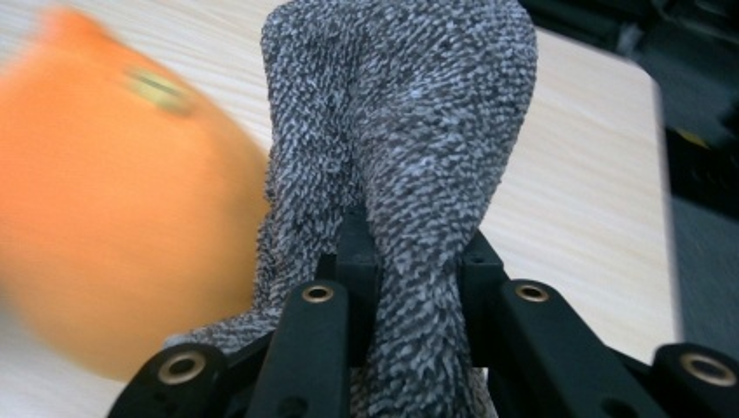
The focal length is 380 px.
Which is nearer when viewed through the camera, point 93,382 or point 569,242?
point 93,382

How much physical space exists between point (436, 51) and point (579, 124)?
0.989ft

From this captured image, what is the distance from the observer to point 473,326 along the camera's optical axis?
78 millimetres

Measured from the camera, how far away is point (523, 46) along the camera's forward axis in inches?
3.51

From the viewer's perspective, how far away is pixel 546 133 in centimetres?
32.3

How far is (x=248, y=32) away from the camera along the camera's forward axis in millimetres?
336

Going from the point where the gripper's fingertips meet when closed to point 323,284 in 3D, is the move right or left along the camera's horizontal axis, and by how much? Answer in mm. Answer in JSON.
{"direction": "left", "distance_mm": 18}

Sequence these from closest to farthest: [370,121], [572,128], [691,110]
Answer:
[370,121] → [572,128] → [691,110]

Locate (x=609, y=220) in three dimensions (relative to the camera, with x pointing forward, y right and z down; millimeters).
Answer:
(280, 179, 9)

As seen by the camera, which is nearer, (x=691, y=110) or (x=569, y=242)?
(x=569, y=242)

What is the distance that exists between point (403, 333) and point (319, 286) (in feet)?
0.06

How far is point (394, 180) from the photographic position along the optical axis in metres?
0.08

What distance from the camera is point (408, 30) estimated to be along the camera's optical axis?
9.3 centimetres

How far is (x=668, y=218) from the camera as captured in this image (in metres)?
0.29

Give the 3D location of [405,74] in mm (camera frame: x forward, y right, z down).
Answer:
(93, 9, -33)

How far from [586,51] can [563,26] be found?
99.9 centimetres

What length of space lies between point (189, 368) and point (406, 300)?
40 millimetres

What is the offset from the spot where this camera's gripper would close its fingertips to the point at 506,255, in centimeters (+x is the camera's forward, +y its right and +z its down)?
(13.8, 8.2, 2.4)

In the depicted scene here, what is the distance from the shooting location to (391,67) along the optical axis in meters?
0.10

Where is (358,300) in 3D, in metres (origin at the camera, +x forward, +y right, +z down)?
(0.077, -0.002, 0.019)

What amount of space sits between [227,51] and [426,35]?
279 millimetres

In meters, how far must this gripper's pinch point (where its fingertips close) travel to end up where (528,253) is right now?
0.17

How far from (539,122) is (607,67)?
0.466 feet

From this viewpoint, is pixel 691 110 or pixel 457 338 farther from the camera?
pixel 691 110

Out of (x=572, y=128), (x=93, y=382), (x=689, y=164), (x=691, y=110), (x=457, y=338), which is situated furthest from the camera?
(x=691, y=110)

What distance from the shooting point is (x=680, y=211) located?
1113 millimetres

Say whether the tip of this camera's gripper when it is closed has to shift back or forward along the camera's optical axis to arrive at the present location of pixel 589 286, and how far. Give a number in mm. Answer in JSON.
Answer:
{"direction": "forward", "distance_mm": 134}
